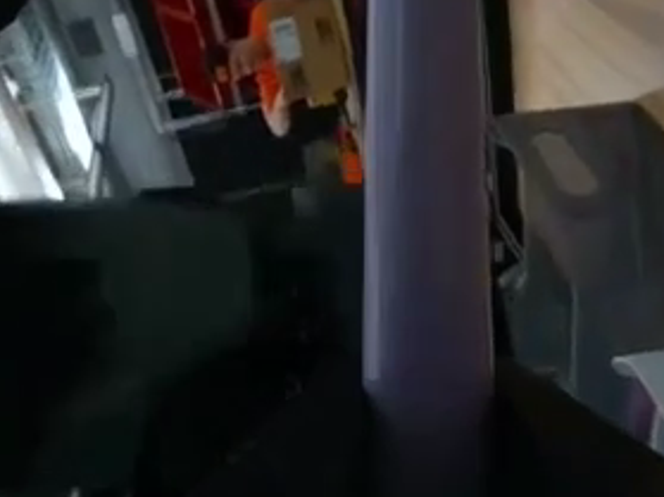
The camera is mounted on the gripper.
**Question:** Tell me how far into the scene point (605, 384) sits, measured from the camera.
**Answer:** About 393mm.

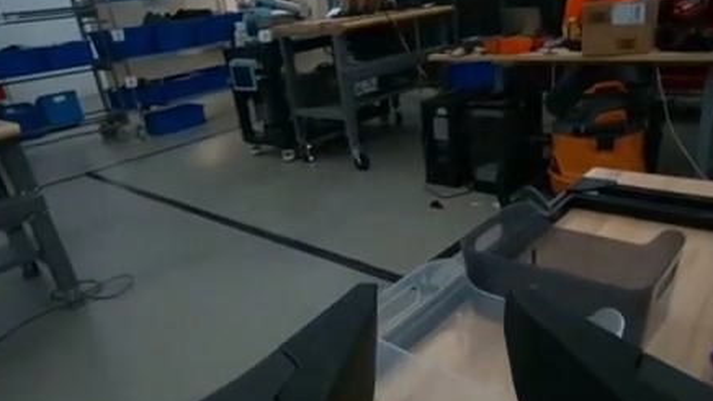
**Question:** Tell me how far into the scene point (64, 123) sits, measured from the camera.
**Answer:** About 5726mm.

